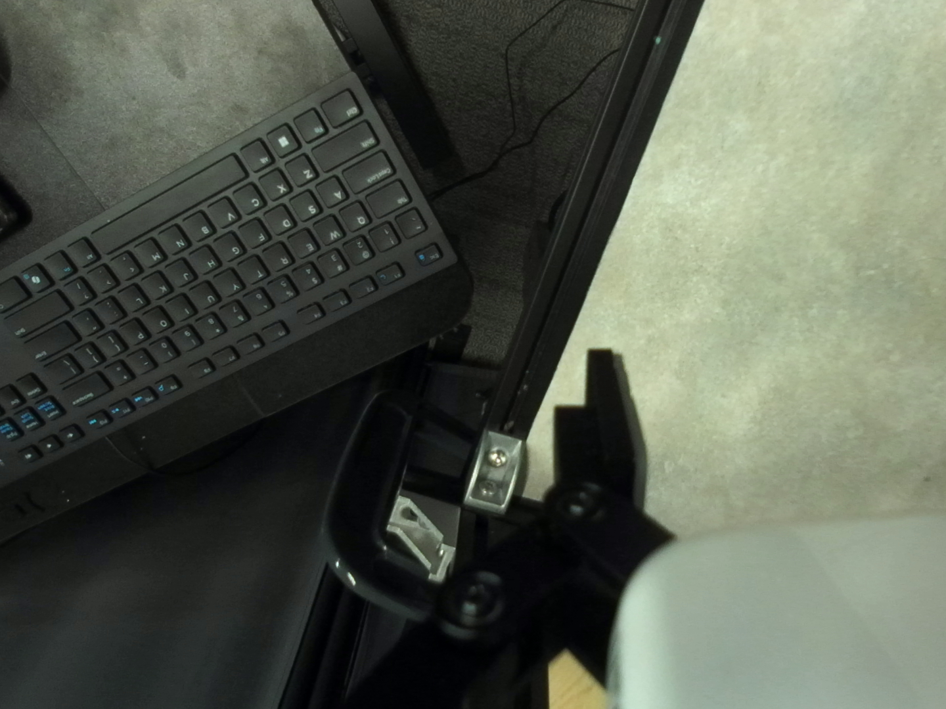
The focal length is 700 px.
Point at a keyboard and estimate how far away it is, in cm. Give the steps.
Position in the image: (265, 245)
Endpoints: (89, 221), (186, 397)
Apparent span = √((186 − 89)² + (397 − 221)²) = 201 px
Real span ≈ 12.7 cm
Distance from the camera = focal length × real span / apparent span = 700 × 12.7 / 201 = 44.2 cm
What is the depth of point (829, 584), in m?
0.07
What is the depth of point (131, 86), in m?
0.42
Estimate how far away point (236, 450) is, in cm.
90.8
